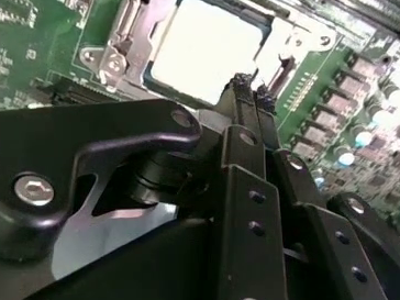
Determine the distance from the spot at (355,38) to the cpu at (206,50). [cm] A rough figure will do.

7 cm

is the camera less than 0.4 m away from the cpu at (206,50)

yep

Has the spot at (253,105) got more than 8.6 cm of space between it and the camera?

yep

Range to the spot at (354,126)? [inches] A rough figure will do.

9 in

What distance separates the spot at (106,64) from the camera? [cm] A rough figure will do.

20 cm

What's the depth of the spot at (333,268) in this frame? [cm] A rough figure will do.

8 cm

